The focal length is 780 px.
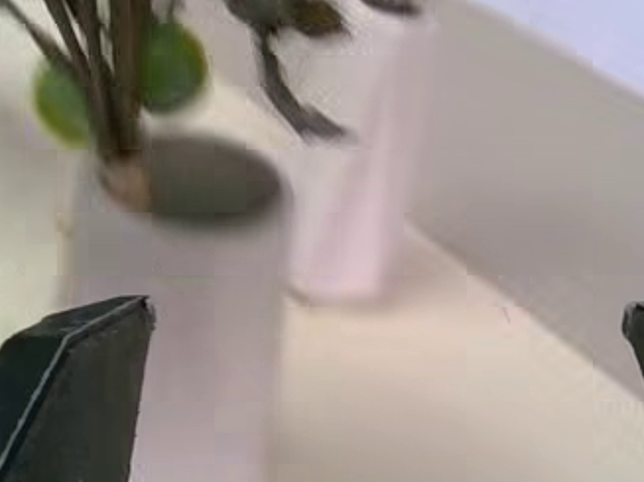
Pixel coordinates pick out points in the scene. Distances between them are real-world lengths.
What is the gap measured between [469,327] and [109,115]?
0.265 metres

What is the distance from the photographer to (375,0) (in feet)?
1.093

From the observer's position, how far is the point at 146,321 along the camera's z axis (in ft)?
0.331

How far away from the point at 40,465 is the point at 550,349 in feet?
1.253

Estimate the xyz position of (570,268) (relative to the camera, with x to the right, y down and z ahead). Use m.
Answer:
(0.154, 0.017, 0.480)

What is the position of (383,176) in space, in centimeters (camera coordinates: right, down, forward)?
(2.8, -3.0, 36.1)

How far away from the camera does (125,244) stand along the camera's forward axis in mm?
187

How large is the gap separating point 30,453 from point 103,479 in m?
0.019

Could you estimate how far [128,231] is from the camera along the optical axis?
185 millimetres

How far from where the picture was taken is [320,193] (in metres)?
0.365

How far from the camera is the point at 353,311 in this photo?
40.2 centimetres

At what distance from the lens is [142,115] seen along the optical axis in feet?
0.682

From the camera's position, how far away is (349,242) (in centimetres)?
37.5

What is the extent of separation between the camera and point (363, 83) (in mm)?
337

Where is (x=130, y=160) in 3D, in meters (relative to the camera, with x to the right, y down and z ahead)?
(-0.051, -0.022, 0.212)
